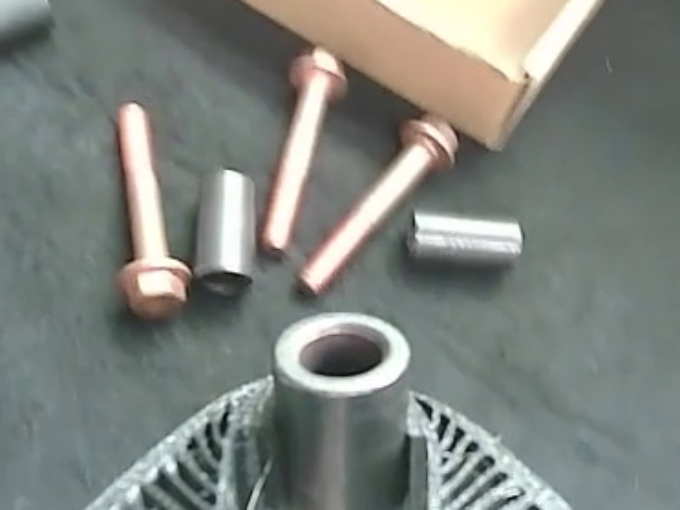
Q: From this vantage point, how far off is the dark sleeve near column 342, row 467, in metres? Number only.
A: 0.115
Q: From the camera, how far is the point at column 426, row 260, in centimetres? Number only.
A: 27.7
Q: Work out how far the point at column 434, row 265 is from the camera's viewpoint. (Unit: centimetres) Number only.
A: 28.6
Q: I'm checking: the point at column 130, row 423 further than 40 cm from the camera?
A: no
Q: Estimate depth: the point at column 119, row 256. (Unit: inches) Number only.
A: 10.8
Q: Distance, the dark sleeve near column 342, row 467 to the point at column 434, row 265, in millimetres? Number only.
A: 176
